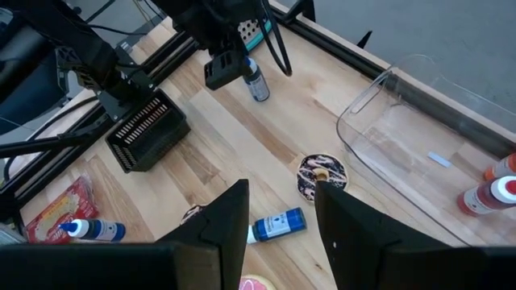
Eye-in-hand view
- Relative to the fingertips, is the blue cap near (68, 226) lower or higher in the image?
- The blue cap near (68, 226) is lower in the image.
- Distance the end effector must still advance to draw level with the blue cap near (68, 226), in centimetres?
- Looks like 24.6 cm.
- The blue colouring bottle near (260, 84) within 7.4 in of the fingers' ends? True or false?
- false
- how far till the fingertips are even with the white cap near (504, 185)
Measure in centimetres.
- About 15.3 cm.
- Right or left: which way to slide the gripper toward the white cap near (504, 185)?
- Easy: right.
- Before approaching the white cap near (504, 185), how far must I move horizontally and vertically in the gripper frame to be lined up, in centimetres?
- It's 25.5 cm to the right and 8.3 cm down.
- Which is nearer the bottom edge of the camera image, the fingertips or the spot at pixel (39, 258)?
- The spot at pixel (39, 258) is closer to the bottom edge than the fingertips.
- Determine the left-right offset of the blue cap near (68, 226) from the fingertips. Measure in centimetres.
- From here, 31.3 cm to the left.
